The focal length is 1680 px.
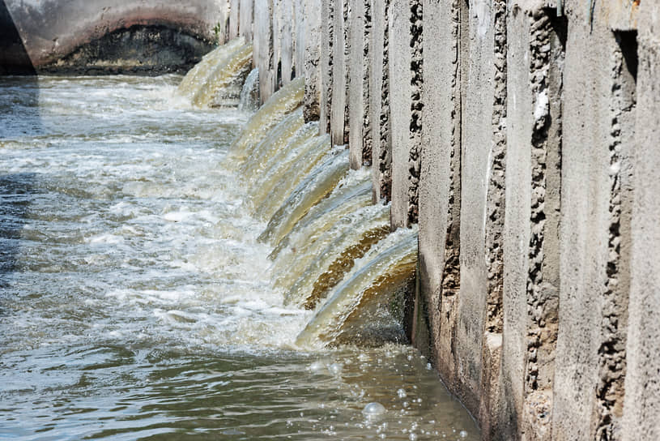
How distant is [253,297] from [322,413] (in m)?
3.87

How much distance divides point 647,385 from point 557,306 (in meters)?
1.46

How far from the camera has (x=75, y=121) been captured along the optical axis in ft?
81.9

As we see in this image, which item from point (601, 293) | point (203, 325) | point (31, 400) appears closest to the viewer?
point (601, 293)

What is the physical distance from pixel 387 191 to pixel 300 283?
2.72 ft

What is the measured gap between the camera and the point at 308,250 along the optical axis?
37.9ft

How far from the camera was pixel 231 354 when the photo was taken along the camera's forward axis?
9146 mm

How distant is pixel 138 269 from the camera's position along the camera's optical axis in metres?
12.6

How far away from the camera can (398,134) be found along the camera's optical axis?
9.85m

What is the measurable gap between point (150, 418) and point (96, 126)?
1690 centimetres

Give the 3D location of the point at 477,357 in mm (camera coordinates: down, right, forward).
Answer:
(594, 642, 7318)

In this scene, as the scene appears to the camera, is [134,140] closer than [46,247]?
No

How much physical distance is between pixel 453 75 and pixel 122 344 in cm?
267

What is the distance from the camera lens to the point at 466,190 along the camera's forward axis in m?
7.56

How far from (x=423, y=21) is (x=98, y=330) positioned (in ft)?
8.96

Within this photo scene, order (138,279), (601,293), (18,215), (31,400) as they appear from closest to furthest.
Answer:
(601,293) < (31,400) < (138,279) < (18,215)

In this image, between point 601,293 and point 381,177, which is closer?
point 601,293

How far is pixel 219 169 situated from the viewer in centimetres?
1877

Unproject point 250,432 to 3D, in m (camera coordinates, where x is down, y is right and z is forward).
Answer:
(0.90, -0.34, 7.17)

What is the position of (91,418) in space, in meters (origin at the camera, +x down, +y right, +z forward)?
(0.88, -1.06, 7.46)

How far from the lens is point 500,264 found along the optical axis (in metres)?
6.93

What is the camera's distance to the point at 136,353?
9.17 metres

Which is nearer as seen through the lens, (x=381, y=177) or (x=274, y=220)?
(x=381, y=177)
